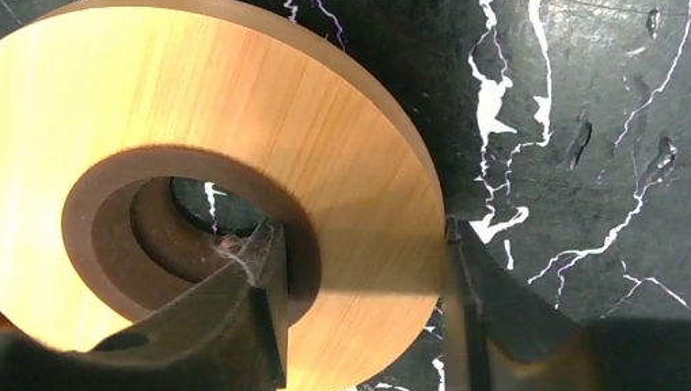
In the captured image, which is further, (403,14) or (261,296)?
(403,14)

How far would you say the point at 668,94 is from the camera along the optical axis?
12.9 centimetres

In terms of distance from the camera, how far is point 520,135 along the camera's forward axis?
0.142 m

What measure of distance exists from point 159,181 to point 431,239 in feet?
0.242

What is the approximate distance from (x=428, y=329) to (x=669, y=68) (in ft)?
0.350

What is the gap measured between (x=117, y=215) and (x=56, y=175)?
1.7cm

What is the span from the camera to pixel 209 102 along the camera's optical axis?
0.120 m

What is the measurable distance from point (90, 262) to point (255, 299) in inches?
2.76

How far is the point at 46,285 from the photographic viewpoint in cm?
15.6

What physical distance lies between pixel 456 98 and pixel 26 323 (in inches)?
5.02

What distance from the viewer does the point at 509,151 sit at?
0.145 metres

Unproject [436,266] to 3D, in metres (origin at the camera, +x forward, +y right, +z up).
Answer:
(0.139, 0.022, -0.017)

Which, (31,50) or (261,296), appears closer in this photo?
(261,296)

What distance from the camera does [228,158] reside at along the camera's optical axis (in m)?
0.127

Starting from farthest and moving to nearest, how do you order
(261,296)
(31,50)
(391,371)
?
(391,371), (31,50), (261,296)

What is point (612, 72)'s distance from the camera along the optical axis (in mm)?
128

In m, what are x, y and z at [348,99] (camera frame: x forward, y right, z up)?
(0.117, 0.001, 0.019)

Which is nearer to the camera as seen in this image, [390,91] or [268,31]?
[268,31]

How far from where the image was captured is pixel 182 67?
0.116m

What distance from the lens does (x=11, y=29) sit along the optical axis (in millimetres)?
144

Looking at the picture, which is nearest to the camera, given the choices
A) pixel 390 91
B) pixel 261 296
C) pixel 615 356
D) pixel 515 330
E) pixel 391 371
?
pixel 615 356

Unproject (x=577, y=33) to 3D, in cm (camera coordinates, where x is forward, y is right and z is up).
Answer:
(12.4, 5.1, 3.6)

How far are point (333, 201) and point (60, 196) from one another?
2.42 inches
